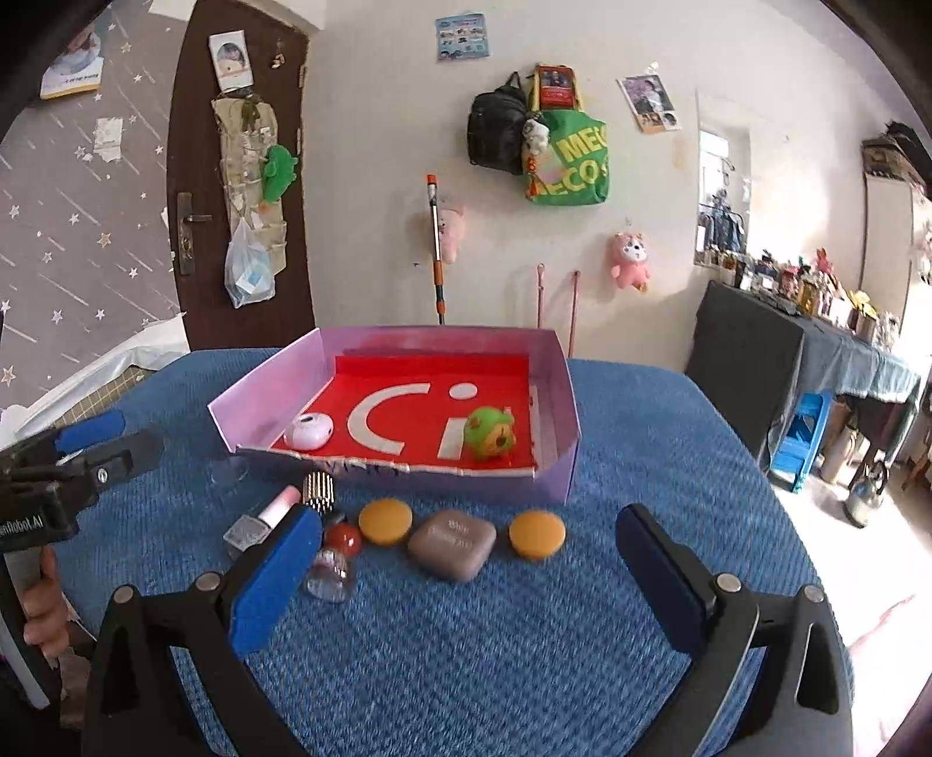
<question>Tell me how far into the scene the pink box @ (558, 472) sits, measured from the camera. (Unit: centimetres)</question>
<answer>It's roughly 23.8 centimetres from the lens.</answer>
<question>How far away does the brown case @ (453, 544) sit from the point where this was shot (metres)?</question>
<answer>Roughly 0.209 metres.</answer>
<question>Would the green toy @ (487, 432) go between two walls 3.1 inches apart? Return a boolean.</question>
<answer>True</answer>
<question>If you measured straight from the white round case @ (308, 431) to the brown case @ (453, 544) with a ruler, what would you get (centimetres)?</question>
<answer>Best guess: 17.9 centimetres.</answer>
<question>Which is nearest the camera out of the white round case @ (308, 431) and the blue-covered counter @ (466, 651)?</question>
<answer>The closer one is the blue-covered counter.</answer>
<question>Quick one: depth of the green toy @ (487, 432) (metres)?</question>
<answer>Roughly 0.282 metres from the viewpoint.</answer>
